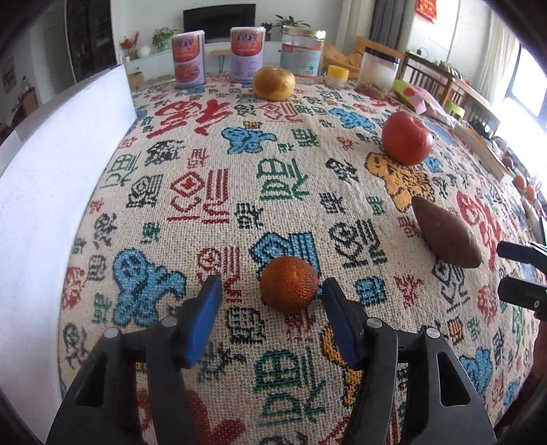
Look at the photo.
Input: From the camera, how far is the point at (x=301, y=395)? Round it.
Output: Measured from the camera, the point at (x=301, y=395) is 9 centimeters away.
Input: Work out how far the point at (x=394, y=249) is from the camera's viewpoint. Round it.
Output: The camera sees the point at (x=394, y=249) at a depth of 14 centimeters.
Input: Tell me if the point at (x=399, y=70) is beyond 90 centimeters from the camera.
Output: yep
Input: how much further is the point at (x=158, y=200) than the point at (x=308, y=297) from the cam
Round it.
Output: With the point at (x=308, y=297) set to zero depth, the point at (x=158, y=200) sits at 6 centimeters.
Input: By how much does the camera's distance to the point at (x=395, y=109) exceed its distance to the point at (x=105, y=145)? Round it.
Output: Relative to the camera, the point at (x=395, y=109) is deeper than the point at (x=105, y=145) by 17 centimeters.
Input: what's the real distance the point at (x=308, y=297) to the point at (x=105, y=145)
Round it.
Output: Taking depth into account, the point at (x=308, y=297) and the point at (x=105, y=145) are 26 centimeters apart.
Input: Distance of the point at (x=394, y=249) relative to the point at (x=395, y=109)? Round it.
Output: Straight-line distance, the point at (x=395, y=109) to the point at (x=394, y=249): 37 centimeters.
